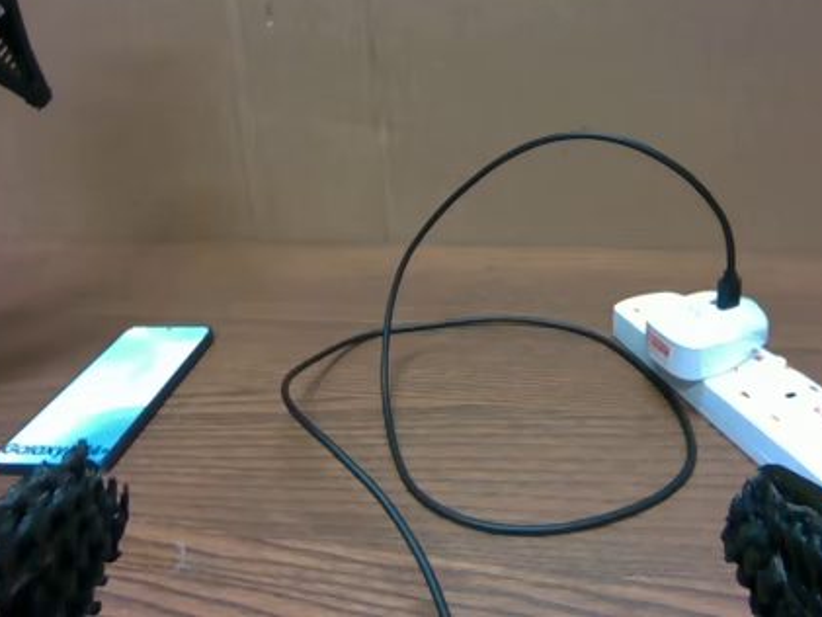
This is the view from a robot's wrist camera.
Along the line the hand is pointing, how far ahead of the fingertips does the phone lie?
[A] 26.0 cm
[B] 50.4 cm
A
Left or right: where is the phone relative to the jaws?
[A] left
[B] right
A
